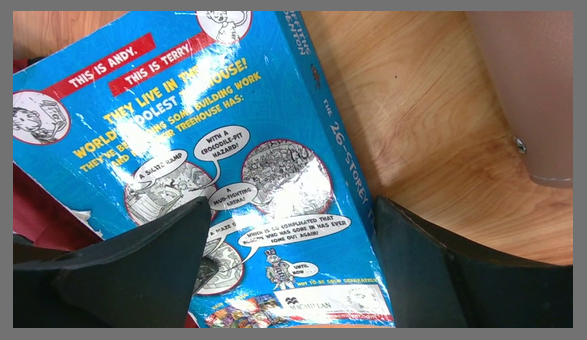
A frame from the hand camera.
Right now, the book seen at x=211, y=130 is 5cm from the gripper tips.
